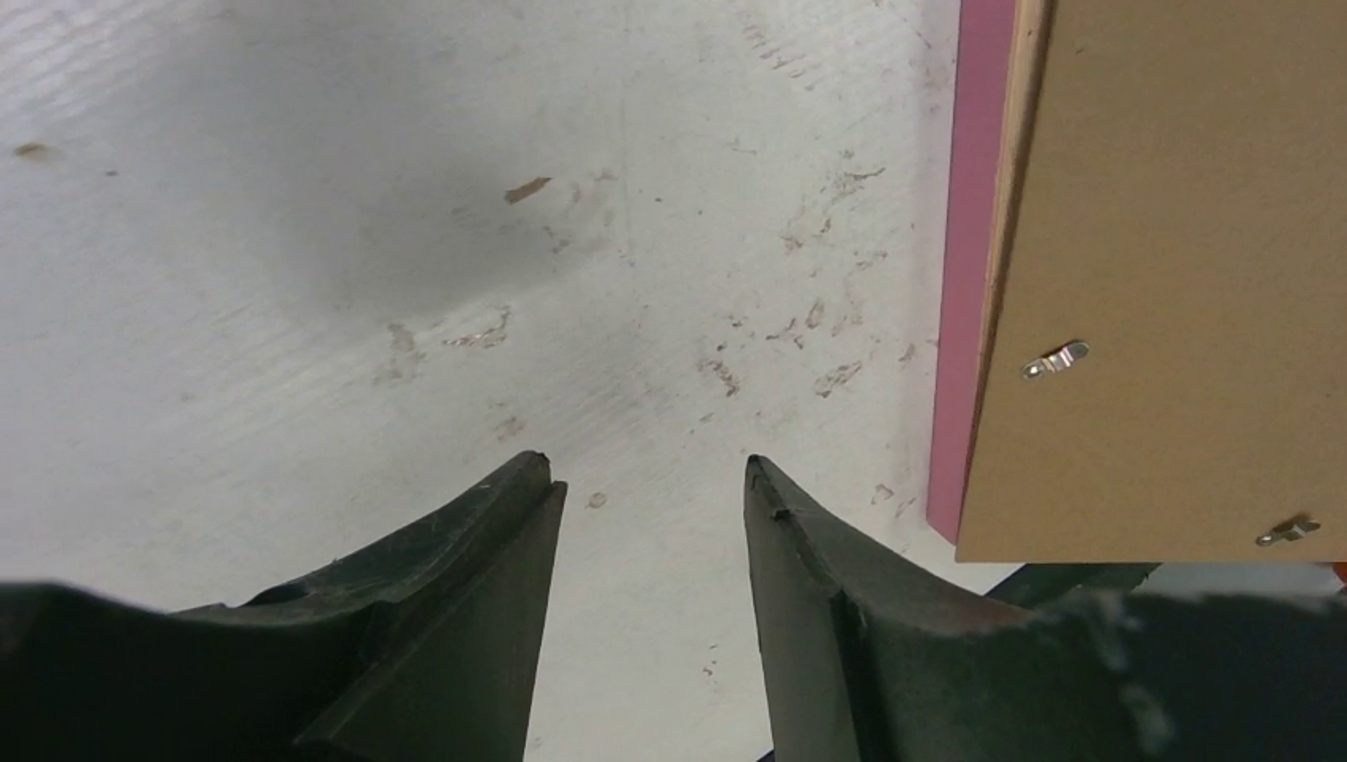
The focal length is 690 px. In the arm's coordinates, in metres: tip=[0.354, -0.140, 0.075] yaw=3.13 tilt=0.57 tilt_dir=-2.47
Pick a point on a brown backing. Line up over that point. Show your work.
Brown backing: pixel (1157, 451)
Going straight down, the gripper lands at: (554, 343)
Gap right in the image ≈ 0.240 m
Gap up in the image ≈ -0.080 m
Image right, in the arm's axes = (cos(yaw), sin(yaw)) = (cos(3.13), sin(3.13)) = (-1.000, 0.012)
Image up, in the arm's axes = (-sin(yaw), cos(yaw)) = (-0.012, -1.000)
Move = gap right · image right + gap up · image up = 0.240 · (-1.000, 0.012) + (-0.080) · (-0.012, -1.000) = (-0.239, 0.083) m
Target = tip + move = (0.354, -0.140) + (-0.239, 0.083) = (0.115, -0.057) m
Distance to move = √((-0.239)² + 0.083²) = 0.253 m
Lined up before the move (within 0.02 m)? 0.253 ≥ 0.02, so no
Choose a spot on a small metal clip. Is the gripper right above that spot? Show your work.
Small metal clip: pixel (1058, 361)
Going straight down, the gripper lands at: (554, 343)
Gap right in the image ≈ 0.182 m
Gap up in the image ≈ -0.032 m
Image right, in the arm's axes = (cos(yaw), sin(yaw)) = (cos(3.13), sin(3.13)) = (-1.000, 0.012)
Image up, in the arm's axes = (-sin(yaw), cos(yaw)) = (-0.012, -1.000)
Move = gap right · image right + gap up · image up = 0.182 · (-1.000, 0.012) + (-0.032) · (-0.012, -1.000) = (-0.182, 0.034) m
Target = tip + move = (0.354, -0.140) + (-0.182, 0.034) = (0.172, -0.106) m
Distance to move = √((-0.182)² + 0.034²) = 0.185 m
Lined up (within 0.02 m)? 0.185 ≥ 0.02, so no
